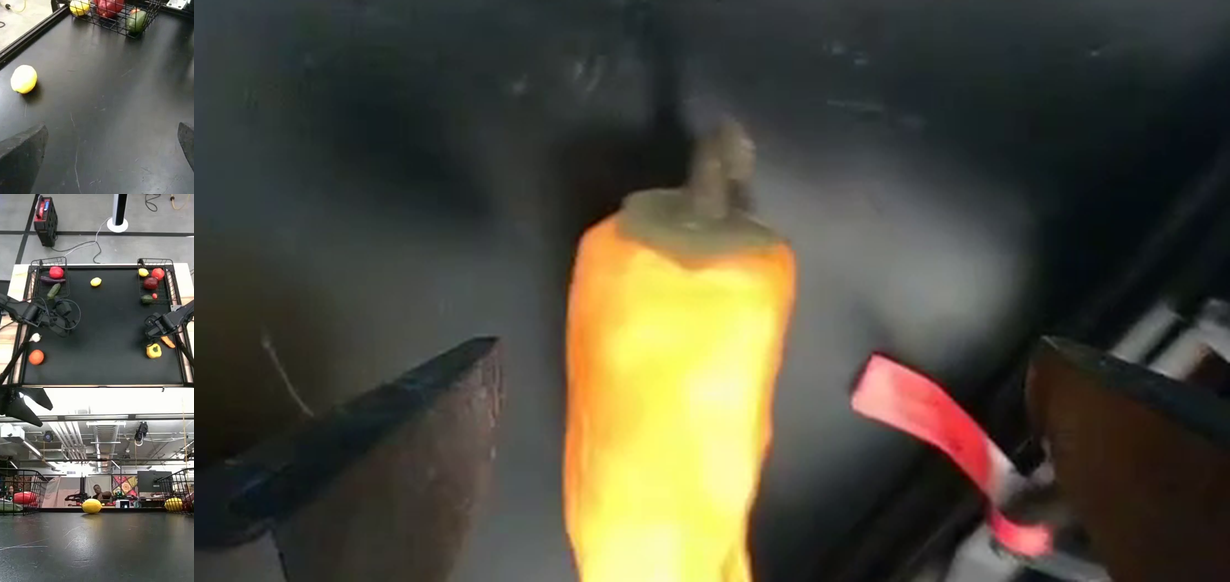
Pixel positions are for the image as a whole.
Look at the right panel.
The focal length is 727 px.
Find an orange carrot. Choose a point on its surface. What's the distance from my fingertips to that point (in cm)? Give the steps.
Where the fingertips would meet: at (789, 380), depth ≈ 10.9 cm
Orange carrot: at (673, 423), depth ≈ 11.8 cm
Ahead = object depth - fingertip depth = 11.8 - 10.9 = 0.9 cm
Right of the fingertips ≈ -1.8 cm
Down from the fingertips ≈ 0.9 cm
Straight-line distance = √(ahead² + right² + down²) = √(0.9² + (-1.8)² + 0.9²) = 2.2 cm
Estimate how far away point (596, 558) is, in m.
0.129
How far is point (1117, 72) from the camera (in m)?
0.143
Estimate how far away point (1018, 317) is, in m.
0.165
